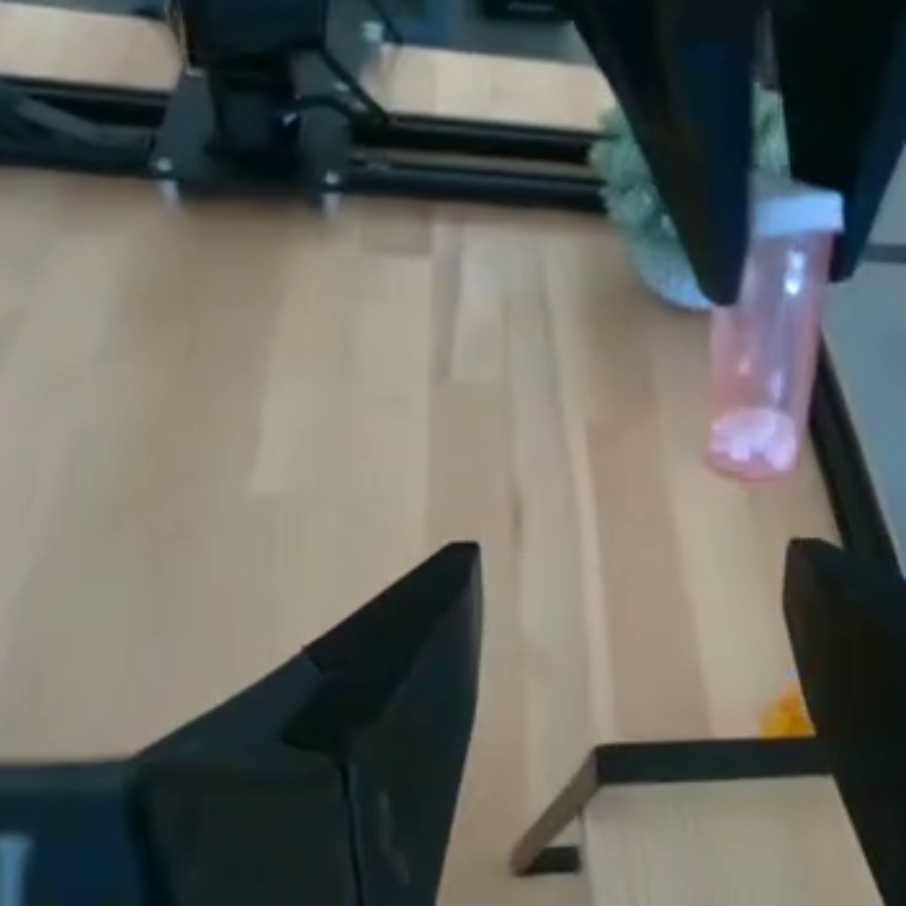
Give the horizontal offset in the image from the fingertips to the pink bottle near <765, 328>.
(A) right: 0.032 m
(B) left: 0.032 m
(A)

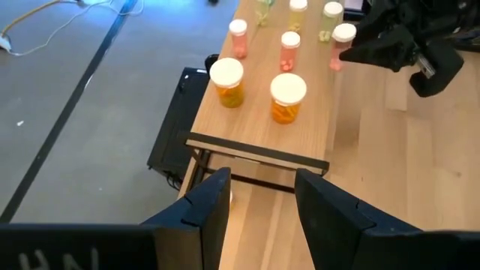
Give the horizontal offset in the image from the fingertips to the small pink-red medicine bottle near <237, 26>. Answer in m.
left: 0.018 m

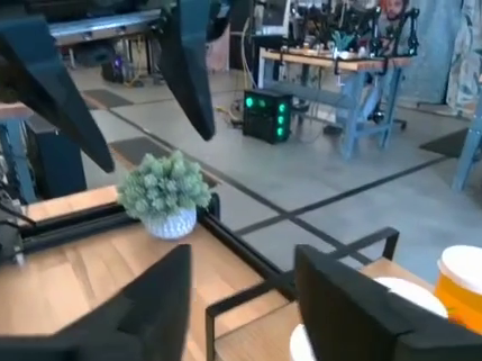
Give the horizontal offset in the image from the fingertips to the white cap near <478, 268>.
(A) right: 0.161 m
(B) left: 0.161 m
(A)

